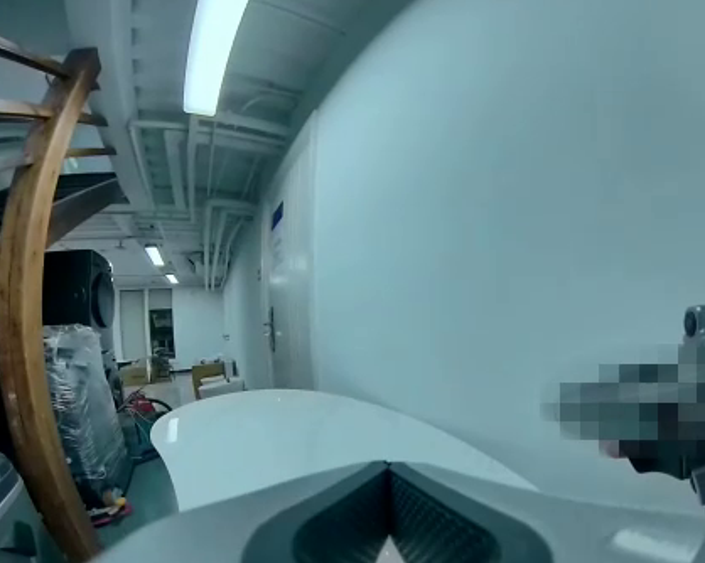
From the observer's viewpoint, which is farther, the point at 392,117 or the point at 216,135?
the point at 216,135

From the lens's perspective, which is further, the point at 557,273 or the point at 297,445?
the point at 297,445

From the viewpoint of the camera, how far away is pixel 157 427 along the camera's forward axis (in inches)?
21.06

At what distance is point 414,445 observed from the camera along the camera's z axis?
428mm

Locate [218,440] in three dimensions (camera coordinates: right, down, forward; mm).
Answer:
(-321, 348, 485)

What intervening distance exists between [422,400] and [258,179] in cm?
235.0

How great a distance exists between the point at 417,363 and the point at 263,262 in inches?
63.62

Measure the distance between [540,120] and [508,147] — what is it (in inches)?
3.06

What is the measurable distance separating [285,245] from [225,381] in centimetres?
284.4

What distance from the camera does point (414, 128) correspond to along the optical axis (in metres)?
0.648

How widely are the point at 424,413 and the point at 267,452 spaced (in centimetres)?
36.8

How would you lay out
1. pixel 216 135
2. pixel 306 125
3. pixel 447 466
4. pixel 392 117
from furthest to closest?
pixel 216 135
pixel 306 125
pixel 392 117
pixel 447 466

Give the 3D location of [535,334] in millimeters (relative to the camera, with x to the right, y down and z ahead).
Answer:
(301, 77, 350)

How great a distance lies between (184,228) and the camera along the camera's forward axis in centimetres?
281.2

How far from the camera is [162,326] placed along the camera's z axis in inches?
142.79

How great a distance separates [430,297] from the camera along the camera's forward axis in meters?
0.559

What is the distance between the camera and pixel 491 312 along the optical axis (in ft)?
1.402

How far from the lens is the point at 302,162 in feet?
4.425

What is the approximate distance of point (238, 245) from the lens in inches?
126.68

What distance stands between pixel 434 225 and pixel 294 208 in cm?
103.8

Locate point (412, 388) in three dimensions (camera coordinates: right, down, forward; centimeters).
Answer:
(14.7, 26.5, 58.1)

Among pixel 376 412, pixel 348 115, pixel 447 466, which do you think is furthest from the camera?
pixel 348 115

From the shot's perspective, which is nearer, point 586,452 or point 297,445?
point 586,452
